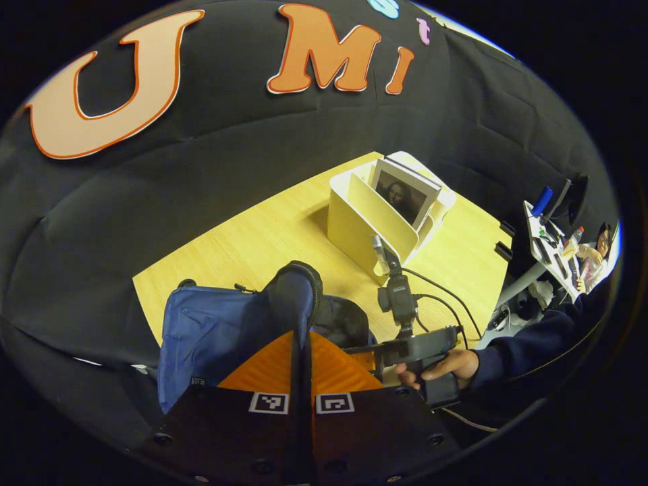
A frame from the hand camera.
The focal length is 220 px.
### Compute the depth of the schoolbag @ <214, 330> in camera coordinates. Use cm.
33.4 centimeters

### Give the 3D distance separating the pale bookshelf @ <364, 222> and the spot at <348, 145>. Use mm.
505 millimeters

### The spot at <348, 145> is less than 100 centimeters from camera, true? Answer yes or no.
Yes

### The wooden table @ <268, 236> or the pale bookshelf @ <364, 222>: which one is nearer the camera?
The pale bookshelf

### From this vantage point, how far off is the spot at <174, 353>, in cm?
27.9 centimeters

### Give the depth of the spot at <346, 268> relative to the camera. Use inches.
23.0 inches

